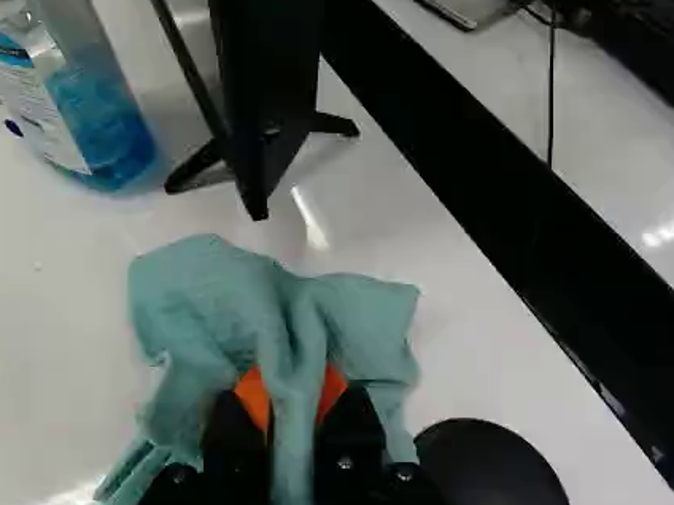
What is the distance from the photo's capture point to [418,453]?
0.192 meters

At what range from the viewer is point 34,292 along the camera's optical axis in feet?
0.716

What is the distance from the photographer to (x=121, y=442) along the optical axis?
178 millimetres

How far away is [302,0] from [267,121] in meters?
0.046

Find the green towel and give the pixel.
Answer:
[204, 297]

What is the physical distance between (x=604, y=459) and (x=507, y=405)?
0.054 meters

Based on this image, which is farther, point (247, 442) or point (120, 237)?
point (120, 237)

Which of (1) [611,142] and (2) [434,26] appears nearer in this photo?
(1) [611,142]

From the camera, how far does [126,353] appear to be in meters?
0.205

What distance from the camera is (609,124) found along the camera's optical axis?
348 millimetres

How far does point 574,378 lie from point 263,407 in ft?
0.646

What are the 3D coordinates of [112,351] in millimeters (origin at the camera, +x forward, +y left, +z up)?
(204, 133, -58)

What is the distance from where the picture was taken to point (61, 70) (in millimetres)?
199

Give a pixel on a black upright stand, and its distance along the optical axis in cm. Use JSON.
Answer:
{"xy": [264, 59], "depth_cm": 15.9}

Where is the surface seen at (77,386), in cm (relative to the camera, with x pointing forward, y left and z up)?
(19.0, 14.7, -7.5)

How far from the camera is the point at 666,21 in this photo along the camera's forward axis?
1.264 ft

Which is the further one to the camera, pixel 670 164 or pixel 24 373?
pixel 670 164

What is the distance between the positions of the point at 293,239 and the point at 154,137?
0.146 metres

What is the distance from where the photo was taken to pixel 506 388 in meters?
0.221
